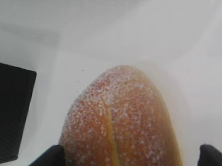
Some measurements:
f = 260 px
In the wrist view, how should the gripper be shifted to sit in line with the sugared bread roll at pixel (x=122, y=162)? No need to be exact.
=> 0.00 metres left, then 0.01 metres up
